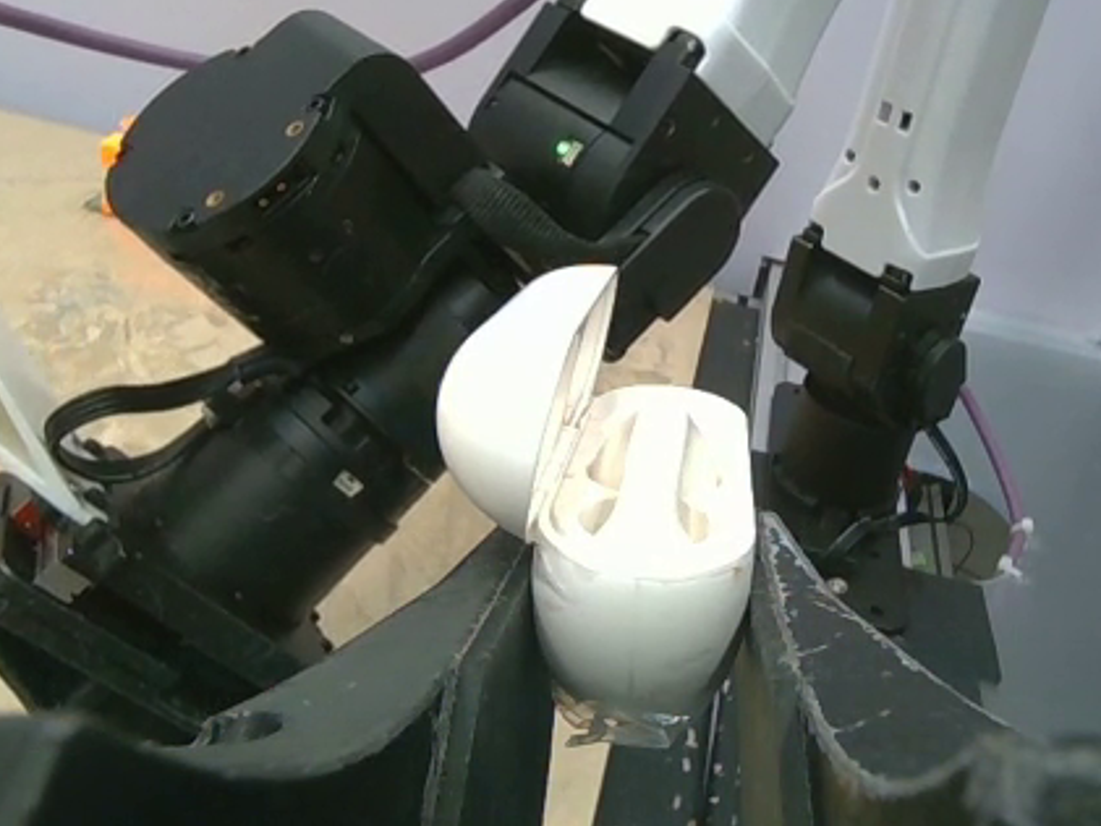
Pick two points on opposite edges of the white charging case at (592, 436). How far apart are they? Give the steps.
Physical size ≈ 5.2 cm
Edge pixels: (519, 294), (716, 675)
Size in the image = √((716 - 519)² + (675 - 294)²) = 429 px
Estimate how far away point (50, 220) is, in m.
0.623
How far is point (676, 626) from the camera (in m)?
0.103
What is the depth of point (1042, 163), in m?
0.731
